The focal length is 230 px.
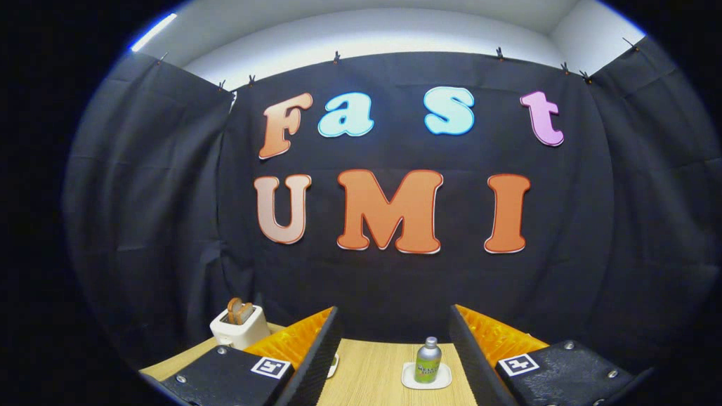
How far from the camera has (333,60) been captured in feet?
2.796

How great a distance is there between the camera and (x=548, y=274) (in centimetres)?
56.5

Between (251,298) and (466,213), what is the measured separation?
40.08 inches

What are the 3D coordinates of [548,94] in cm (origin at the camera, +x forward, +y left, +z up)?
(56.8, -69.1, 51.1)

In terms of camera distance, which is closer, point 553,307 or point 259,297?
point 553,307

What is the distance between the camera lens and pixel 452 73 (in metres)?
0.687

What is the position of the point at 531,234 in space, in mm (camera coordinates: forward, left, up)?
(594, -549, -111)

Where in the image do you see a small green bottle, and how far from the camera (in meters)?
(428, 360), 0.377 meters

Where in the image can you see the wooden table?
(376, 389)

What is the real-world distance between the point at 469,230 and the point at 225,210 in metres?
1.025

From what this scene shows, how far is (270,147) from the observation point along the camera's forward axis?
2.932 ft

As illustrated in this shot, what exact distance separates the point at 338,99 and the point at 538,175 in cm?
79.1

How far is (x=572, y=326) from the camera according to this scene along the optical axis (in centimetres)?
48.2

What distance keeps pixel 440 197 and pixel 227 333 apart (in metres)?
0.773

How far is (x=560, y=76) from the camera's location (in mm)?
536

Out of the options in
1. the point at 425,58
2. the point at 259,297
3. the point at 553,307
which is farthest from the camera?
the point at 259,297

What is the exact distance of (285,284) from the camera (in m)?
0.856

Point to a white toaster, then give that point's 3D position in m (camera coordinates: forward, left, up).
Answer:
(239, 331), at (0.445, 0.335, -0.368)

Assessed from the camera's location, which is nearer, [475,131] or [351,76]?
[475,131]

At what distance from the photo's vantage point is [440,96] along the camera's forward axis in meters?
0.695
